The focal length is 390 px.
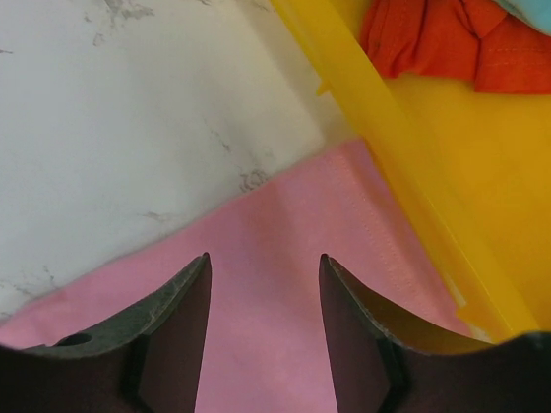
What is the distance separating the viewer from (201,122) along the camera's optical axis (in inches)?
7.47

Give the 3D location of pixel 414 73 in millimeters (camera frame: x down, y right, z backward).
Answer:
(-66, 69, -193)

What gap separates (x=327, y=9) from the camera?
129 mm

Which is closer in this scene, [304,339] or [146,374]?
[146,374]

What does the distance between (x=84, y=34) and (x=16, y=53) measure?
34 millimetres

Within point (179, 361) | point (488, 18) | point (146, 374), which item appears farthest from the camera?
point (488, 18)

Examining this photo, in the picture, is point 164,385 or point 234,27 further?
point 234,27

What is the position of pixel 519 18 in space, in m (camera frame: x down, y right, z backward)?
(-0.085, 0.109, -0.174)

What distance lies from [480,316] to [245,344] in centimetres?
10.8

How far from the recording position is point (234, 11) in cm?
19.1

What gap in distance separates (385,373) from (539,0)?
178mm

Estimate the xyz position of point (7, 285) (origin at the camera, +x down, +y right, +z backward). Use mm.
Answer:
(39, -132, -184)

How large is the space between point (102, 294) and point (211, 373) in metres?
0.07

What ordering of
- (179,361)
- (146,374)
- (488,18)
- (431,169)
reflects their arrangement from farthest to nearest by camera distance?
1. (488,18)
2. (431,169)
3. (179,361)
4. (146,374)

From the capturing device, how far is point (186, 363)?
10.3 centimetres

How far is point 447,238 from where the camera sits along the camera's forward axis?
0.13 meters

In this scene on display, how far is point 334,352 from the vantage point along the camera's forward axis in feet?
0.38

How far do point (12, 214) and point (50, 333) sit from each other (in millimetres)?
62

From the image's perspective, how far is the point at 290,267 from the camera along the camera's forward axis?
0.19 m

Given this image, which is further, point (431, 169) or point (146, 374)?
point (431, 169)

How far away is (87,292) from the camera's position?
18.6 centimetres

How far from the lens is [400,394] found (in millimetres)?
58

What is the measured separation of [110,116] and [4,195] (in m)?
0.07
